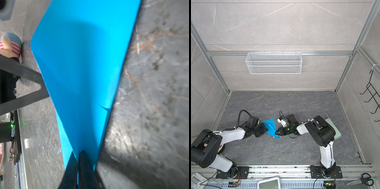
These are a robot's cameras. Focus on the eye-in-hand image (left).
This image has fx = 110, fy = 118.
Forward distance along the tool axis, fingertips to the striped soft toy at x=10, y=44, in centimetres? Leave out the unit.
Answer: 34.7
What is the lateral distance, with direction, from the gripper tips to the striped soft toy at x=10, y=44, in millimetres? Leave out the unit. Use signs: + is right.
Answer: -235
